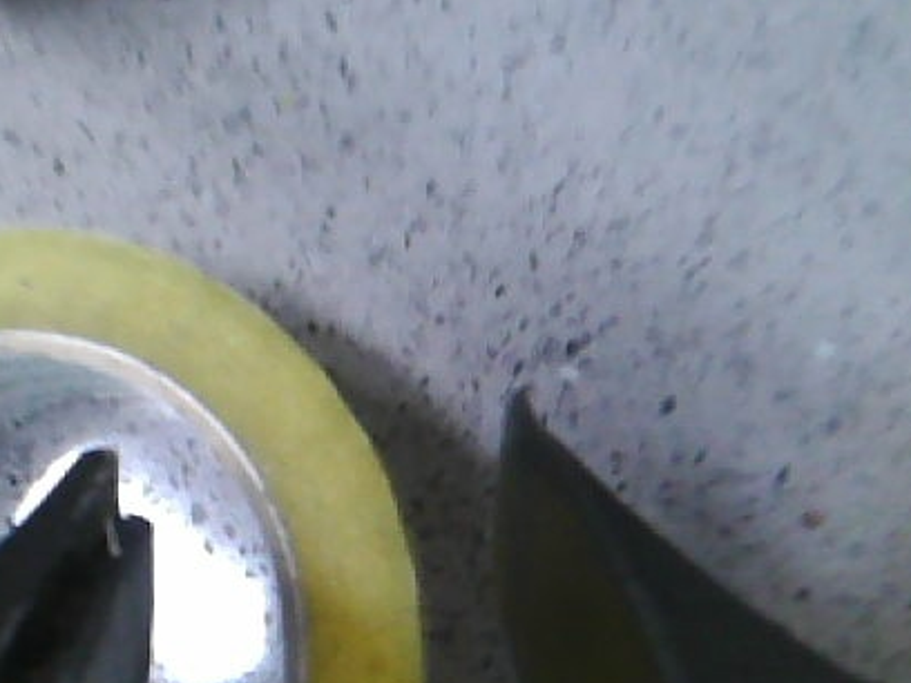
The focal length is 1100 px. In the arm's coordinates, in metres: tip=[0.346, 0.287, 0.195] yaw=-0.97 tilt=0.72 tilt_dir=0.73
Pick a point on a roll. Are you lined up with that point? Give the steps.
Roll: pixel (347, 561)
Spot straight below the gripper: (347, 542)
Gap right in the picture ≈ 0.000 m
Gap up in the picture ≈ -0.002 m
Picture right, in the arm's axes = (cos(yaw), sin(yaw)) = (cos(-0.97), sin(-0.97)) = (0.565, -0.825)
Picture up, in the arm's axes = (-sin(yaw), cos(yaw)) = (0.825, 0.565)
Move = gap right × picture right + gap up × picture up = 0.000 × (0.565, -0.825) + (-0.002) × (0.825, 0.565) = (-0.002, -0.001) m
Target = tip + move = (0.346, 0.287) + (-0.002, -0.001) = (0.344, 0.286) m
Length of the move = √((-0.002)² + (-0.001)²) = 0.002 m
Lined up (within 0.02 m)? 0.002 < 0.02, so yes
